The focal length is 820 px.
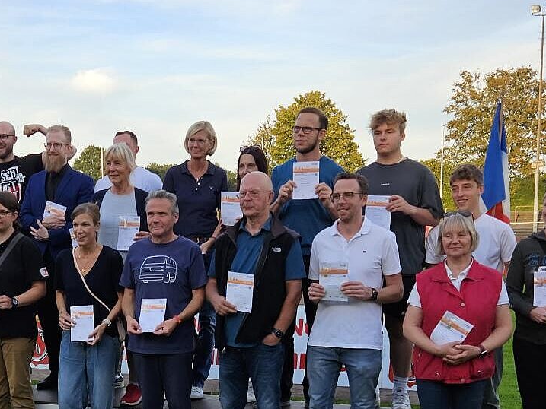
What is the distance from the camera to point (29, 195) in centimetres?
616

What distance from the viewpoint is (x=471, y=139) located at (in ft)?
159

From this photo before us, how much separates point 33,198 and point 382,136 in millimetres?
2618

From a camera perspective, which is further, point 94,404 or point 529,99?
point 529,99

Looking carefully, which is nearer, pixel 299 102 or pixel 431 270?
pixel 431 270

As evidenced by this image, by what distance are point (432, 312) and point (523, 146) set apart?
44659 mm

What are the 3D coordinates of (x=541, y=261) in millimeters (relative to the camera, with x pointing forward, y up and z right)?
(5308, -352, 1565)

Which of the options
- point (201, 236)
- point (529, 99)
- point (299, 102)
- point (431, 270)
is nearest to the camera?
point (431, 270)

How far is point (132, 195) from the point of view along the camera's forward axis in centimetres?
598

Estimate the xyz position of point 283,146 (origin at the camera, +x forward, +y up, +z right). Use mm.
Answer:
(41706, 2883, 394)

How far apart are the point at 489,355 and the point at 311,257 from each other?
3.77ft

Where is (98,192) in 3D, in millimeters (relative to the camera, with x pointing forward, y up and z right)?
(6324, 95, -1372)

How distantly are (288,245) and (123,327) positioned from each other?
1.33 meters

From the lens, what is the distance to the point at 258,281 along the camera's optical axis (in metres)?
5.13

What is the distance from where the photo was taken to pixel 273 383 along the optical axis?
17.1 feet

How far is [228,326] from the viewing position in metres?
5.16

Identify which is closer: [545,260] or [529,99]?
[545,260]

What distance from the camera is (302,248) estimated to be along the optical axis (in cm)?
543

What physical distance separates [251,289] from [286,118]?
3440cm

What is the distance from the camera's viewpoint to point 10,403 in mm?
5750

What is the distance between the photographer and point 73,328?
17.4ft

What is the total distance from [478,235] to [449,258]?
499 millimetres

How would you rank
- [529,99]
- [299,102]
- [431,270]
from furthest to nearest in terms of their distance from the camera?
[529,99], [299,102], [431,270]
